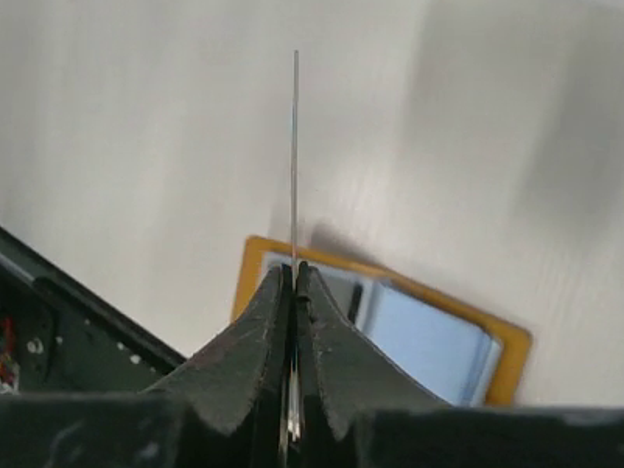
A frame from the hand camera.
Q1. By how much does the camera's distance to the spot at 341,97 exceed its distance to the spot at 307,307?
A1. 22.0 cm.

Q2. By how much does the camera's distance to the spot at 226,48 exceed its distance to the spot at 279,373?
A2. 29.2 cm.

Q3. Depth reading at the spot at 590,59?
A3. 25.7 cm.

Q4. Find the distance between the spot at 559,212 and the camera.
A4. 27.4 cm.

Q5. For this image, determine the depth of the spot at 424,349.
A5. 31.6 cm.

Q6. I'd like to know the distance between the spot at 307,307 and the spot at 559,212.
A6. 19.8 cm.

